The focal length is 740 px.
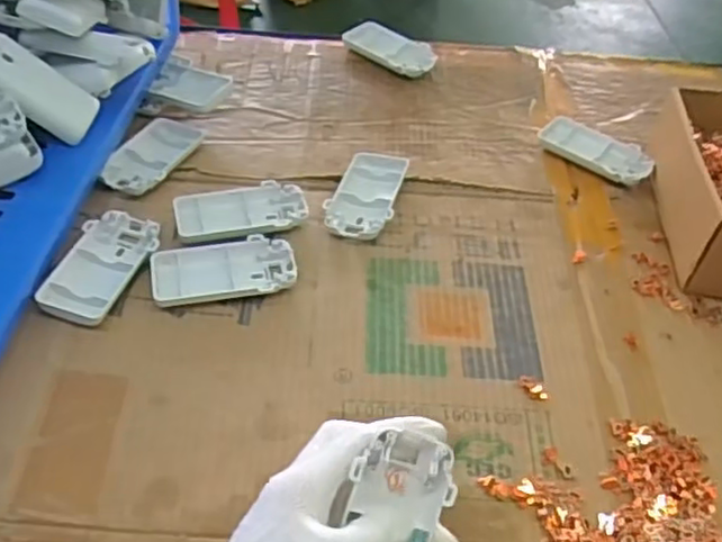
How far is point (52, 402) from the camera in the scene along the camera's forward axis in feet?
1.414

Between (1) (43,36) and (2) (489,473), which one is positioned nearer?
(2) (489,473)

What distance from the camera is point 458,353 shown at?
0.476 metres

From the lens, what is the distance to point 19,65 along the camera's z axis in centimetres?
51.1

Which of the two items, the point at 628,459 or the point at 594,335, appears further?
the point at 594,335

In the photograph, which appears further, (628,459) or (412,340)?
(412,340)

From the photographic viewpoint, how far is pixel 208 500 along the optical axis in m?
0.400

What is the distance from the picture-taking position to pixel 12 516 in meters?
0.382

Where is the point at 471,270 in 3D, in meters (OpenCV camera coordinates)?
(0.079, 0.000, 0.530)

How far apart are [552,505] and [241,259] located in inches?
10.03

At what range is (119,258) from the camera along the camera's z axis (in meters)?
0.507

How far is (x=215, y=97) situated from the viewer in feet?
2.025

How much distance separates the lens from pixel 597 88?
0.713 m

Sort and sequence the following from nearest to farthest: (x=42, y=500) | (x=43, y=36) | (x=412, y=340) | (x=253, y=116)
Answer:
(x=42, y=500) → (x=412, y=340) → (x=43, y=36) → (x=253, y=116)

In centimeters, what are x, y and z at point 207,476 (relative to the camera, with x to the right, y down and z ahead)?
(-8.5, 11.4, 40.9)

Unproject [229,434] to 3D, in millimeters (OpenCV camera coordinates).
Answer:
(-76, 95, 429)

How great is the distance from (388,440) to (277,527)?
0.215 ft

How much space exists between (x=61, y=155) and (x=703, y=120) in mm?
503

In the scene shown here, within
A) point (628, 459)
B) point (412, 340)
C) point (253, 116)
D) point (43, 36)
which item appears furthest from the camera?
point (253, 116)

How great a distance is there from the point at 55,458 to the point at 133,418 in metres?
0.046

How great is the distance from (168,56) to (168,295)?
10.67 inches

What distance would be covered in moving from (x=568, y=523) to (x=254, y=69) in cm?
48.9

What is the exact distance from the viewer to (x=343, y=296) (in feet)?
1.659
